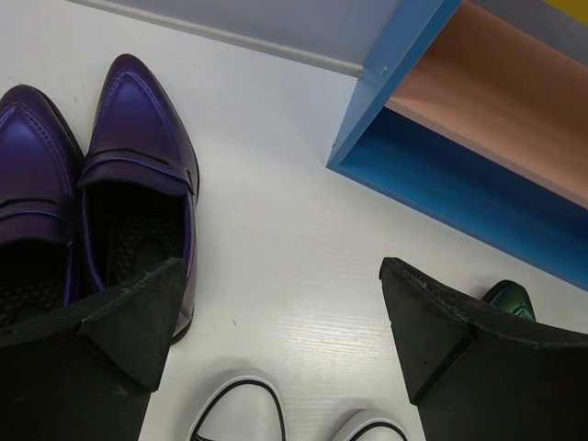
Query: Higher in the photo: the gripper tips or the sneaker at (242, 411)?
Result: The gripper tips are higher in the photo.
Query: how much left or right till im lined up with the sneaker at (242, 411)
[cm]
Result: Maybe 3.9 cm to the left.
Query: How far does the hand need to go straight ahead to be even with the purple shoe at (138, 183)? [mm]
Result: About 125 mm, forward only.
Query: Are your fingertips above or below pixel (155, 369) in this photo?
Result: The fingertips appear above pixel (155, 369) in the photo.
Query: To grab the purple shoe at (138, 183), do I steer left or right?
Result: Confirmed: left.
